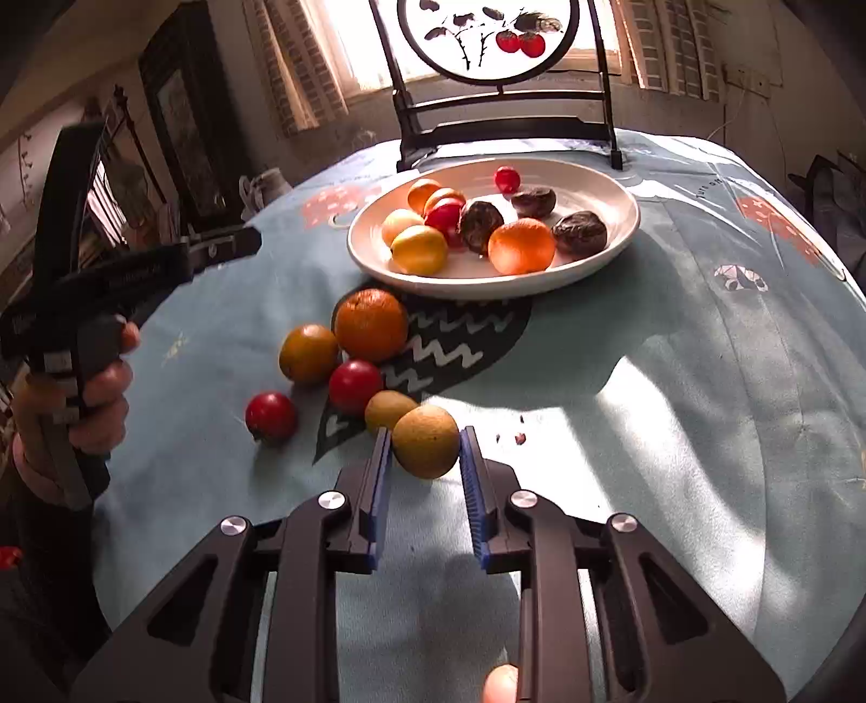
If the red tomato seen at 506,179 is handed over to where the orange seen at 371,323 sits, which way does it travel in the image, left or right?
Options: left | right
left
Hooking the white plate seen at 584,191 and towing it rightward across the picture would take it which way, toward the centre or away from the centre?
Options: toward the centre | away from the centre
away from the centre
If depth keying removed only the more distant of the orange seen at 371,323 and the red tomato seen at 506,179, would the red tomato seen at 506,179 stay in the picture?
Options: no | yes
no
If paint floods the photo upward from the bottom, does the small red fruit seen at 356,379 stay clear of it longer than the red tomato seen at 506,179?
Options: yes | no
no
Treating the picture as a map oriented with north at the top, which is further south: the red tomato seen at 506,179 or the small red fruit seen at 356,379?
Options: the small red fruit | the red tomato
the small red fruit
